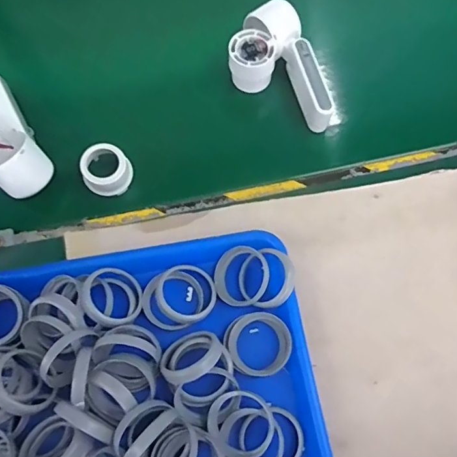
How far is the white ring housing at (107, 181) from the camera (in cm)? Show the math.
Edges: (79, 169), (133, 169)
Actual size ≈ 5.9 cm
Size in the image = 133 − 79 = 54 px
Focal length ≈ 440 px
Depth = focal length × actual size ÷ size in the image = 440 × 5.9 ÷ 54 = 48.1 cm
